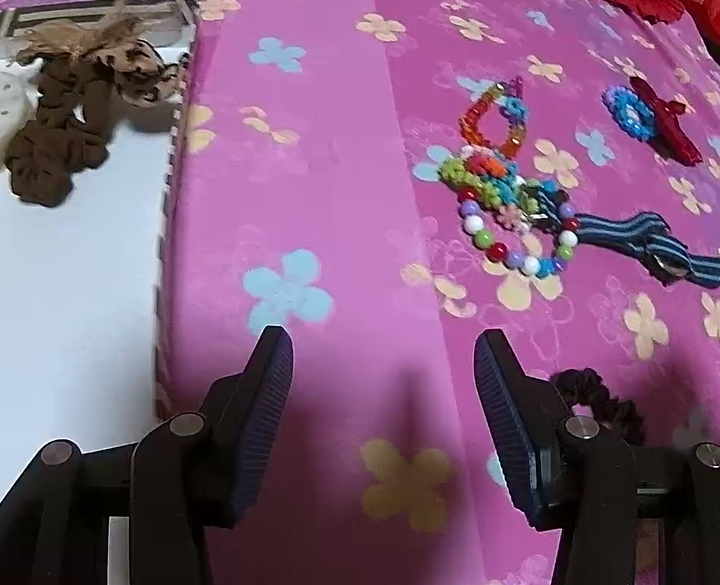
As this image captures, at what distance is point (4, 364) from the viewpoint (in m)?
0.136

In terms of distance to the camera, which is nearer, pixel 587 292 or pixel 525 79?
pixel 587 292

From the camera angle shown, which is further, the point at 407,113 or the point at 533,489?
the point at 407,113

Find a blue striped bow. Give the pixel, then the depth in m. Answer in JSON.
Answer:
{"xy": [661, 248], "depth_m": 0.237}

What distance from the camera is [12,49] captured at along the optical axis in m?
0.173

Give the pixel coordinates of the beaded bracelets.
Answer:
(499, 193)

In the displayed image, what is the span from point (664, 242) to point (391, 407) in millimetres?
202

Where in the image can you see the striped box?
(177, 163)

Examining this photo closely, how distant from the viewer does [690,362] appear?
0.715ft

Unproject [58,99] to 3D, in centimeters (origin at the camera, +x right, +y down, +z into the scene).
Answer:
(-15.2, -8.9, 17.4)

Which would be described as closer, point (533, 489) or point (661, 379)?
point (533, 489)

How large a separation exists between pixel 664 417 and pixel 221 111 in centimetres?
28.9

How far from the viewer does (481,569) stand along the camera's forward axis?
14.7 cm

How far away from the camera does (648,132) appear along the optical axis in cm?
31.4

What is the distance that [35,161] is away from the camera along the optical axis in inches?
6.23

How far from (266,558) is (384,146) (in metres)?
0.205

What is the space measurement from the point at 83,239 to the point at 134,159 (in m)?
0.049

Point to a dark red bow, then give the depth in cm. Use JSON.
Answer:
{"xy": [669, 119], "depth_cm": 31.0}

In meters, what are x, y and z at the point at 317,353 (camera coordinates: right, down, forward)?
(-0.017, 0.024, 0.175)

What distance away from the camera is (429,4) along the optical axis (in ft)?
1.123

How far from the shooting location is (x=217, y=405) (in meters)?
0.088
